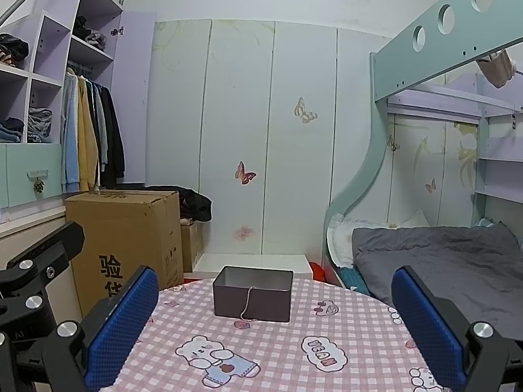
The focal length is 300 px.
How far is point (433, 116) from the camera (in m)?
1.708
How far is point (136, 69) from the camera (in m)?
1.564
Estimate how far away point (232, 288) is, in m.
0.498
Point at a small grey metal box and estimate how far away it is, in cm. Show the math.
Pixel: (250, 293)
Opposite edges: (212, 290), (291, 297)
Apparent size = sqrt((291 - 212)^2 + (297 - 290)^2) = 79 px
Physical size ≈ 14.1 cm
Distance from the camera = focal length * physical size / apparent size = 300 * 14.1 / 79 = 53.5 cm
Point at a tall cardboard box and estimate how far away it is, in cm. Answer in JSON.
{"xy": [131, 229], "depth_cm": 100.9}
